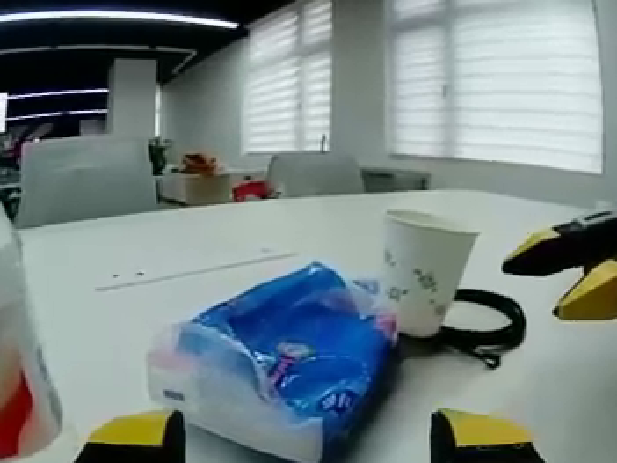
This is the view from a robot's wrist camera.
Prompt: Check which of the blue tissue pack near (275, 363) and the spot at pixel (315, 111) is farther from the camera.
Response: That's the spot at pixel (315, 111).

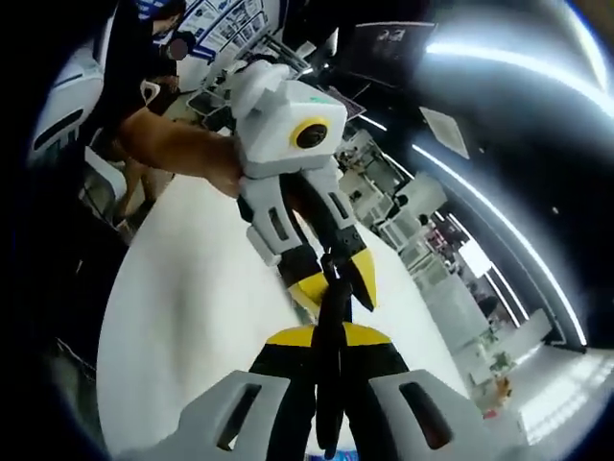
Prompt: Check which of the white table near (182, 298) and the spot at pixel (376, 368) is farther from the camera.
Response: That's the white table near (182, 298).

